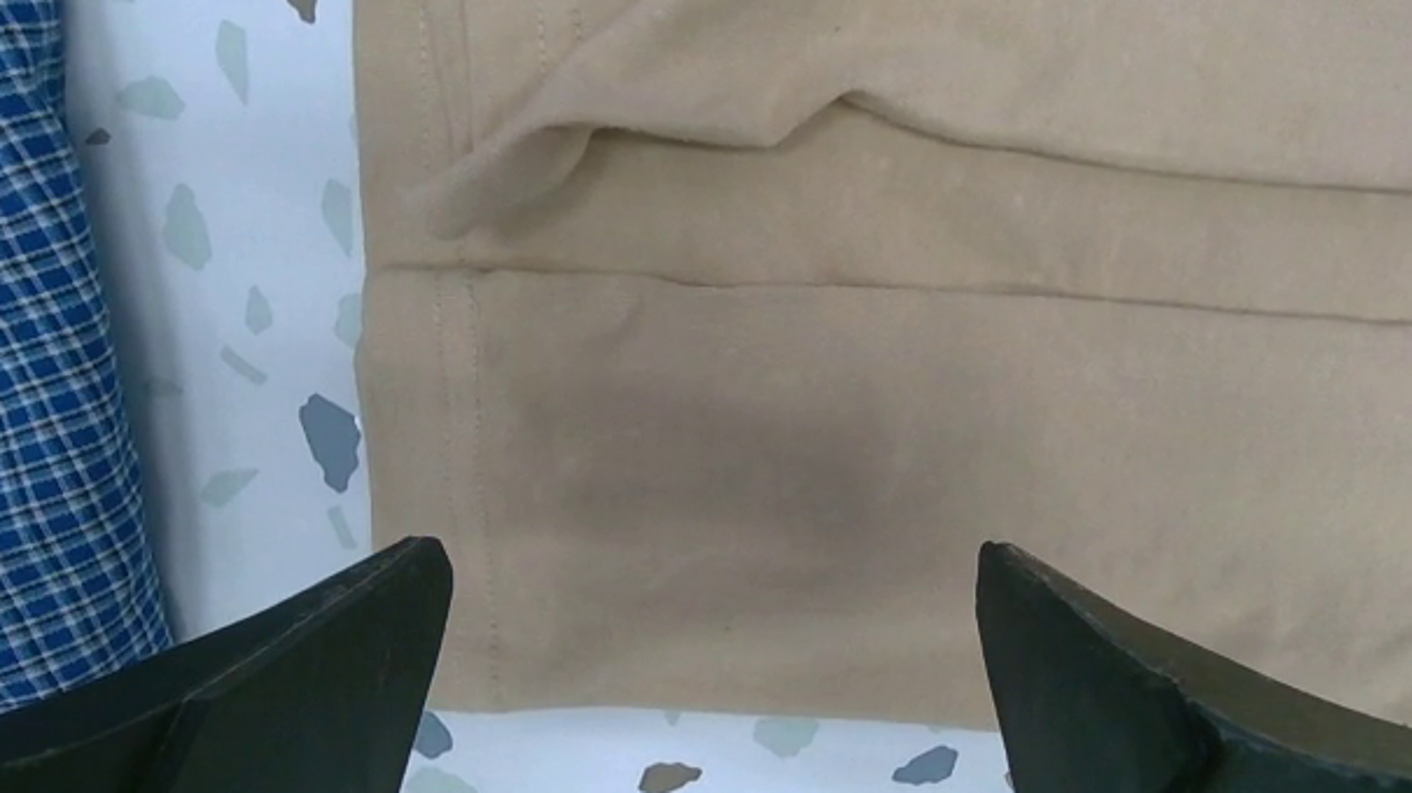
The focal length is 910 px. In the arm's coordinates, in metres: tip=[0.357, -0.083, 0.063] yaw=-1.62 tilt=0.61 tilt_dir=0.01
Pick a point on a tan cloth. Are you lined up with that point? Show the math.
Tan cloth: pixel (862, 211)
Going straight down, the gripper lands at: (728, 472)
Gap right in the image ~ 0.027 m
Gap up in the image ~ 0.055 m
Image right, in the arm's axes = (cos(yaw), sin(yaw)) = (cos(-1.62), sin(-1.62)) = (-0.049, -0.999)
Image up, in the arm's axes = (-sin(yaw), cos(yaw)) = (0.999, -0.049)
Move = gap right * image right + gap up * image up = 0.027 * (-0.049, -0.999) + 0.055 * (0.999, -0.049) = (0.054, -0.030) m
Target = tip + move = (0.357, -0.083) + (0.054, -0.030) = (0.411, -0.113) m
Distance to move = sqrt(0.054**2 + (-0.030)**2) = 0.062 m
Lined up (within 0.02 m)? 0.062 >= 0.02, so no
